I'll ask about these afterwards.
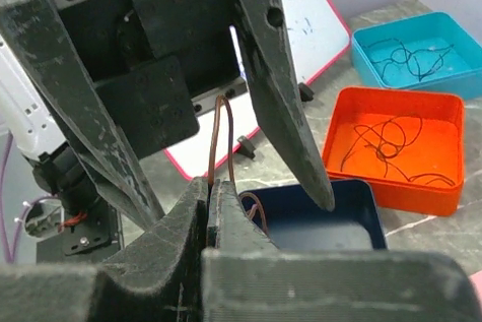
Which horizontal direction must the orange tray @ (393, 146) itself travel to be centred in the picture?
Left.

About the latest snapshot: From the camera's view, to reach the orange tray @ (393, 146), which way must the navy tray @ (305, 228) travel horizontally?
Right.

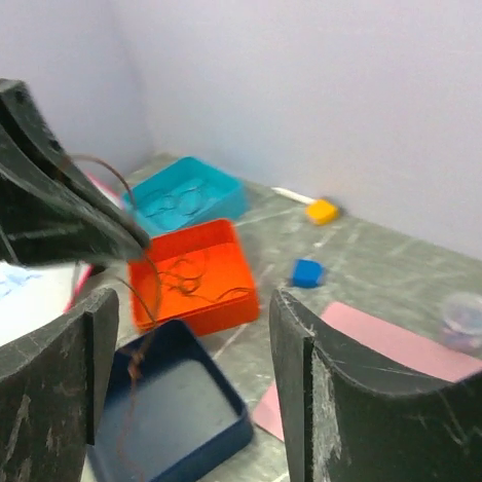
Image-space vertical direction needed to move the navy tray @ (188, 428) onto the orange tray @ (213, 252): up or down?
Up.

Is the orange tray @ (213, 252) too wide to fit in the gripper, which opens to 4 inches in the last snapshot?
Yep.

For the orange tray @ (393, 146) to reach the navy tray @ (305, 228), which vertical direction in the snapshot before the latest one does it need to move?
Down.

